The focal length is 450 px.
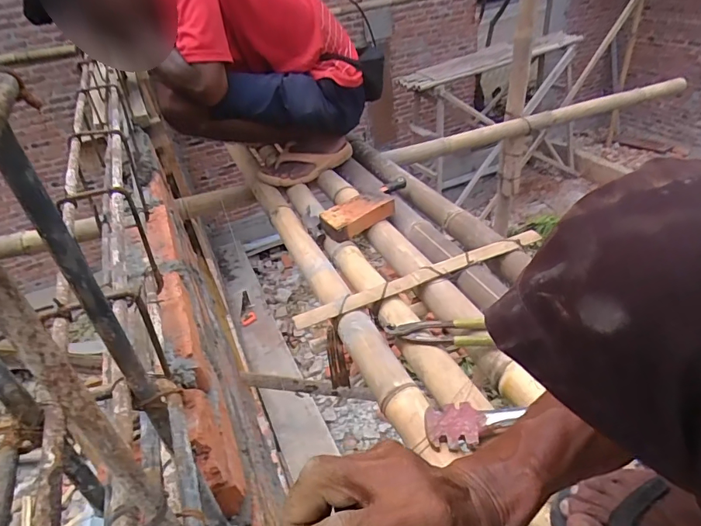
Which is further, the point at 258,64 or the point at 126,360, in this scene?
the point at 258,64

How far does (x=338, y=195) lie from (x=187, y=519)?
3.378 ft

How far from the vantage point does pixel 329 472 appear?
0.231m

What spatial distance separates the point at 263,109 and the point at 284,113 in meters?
0.062

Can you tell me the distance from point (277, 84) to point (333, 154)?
0.913 ft

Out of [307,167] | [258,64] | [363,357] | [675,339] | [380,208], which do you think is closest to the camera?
[675,339]

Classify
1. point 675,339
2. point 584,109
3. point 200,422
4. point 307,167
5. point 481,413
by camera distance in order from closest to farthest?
point 675,339 < point 200,422 < point 481,413 < point 307,167 < point 584,109

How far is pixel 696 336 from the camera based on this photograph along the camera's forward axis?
14.4 cm

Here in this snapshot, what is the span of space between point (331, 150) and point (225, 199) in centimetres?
36.4

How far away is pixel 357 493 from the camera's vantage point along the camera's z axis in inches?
9.07

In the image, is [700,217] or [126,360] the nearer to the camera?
[700,217]

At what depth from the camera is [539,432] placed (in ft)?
1.031

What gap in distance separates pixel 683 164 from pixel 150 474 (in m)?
0.302

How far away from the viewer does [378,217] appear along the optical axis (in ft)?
3.305

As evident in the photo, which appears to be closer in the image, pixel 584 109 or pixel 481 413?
pixel 481 413

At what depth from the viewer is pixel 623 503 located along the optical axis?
0.441 meters

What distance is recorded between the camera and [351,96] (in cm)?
121.0

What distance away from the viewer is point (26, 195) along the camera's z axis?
0.157 meters

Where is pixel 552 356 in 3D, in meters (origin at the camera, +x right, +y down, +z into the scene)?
(0.085, 0.039, 0.190)

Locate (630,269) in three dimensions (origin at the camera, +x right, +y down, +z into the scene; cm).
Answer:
(9.9, 0.2, 15.9)

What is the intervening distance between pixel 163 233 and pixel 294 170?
28.79 inches

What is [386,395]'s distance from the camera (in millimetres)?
636

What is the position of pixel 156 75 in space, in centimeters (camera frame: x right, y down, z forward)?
(-40.6, -39.1, 94.2)
